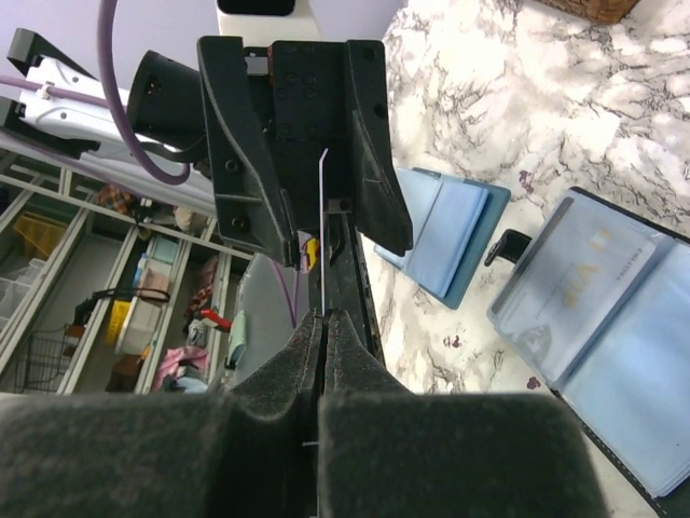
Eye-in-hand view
(1) Depth check: which is nearer the camera, the point at (x=257, y=386) or the point at (x=402, y=179)?
Solution: point at (x=257, y=386)
(2) Which one is more distant from the lens: the point at (x=51, y=372) or the point at (x=270, y=302)?
Solution: point at (x=51, y=372)
(3) How far is the point at (x=128, y=206) from me, looking through this camera? I need it in cm. Just the number.
Solution: 252.4
(4) Which sits in front relative to the camera, the point at (x=214, y=383) or the point at (x=343, y=105)?
Solution: point at (x=343, y=105)
(5) Straight-line distance, the point at (x=214, y=383) to the point at (x=51, y=372)? I need it in cm. Just the number.
Solution: 164.5
(6) Estimate the distance that separates the point at (x=257, y=386) and the point at (x=128, y=206). I need it in cm. Just the number.
Solution: 279.2
